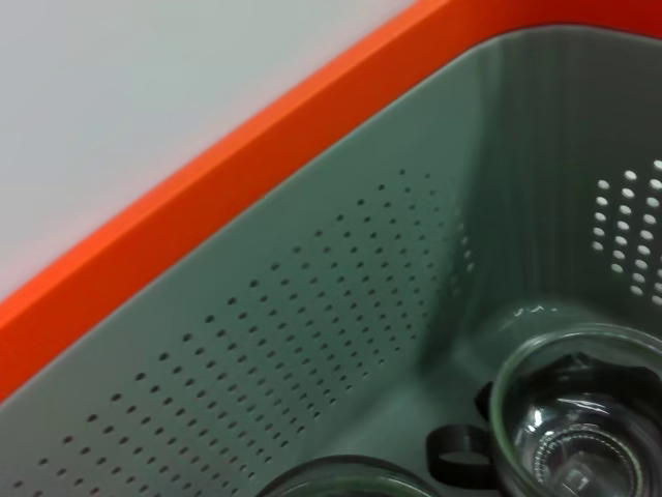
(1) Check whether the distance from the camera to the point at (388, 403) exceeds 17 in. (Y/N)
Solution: N
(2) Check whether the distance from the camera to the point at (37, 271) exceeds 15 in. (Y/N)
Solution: N
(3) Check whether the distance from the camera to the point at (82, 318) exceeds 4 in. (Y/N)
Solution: Y
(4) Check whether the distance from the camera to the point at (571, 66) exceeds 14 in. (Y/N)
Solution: N
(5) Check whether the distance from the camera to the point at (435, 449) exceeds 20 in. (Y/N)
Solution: N
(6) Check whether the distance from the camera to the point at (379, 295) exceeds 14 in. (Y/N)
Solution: N
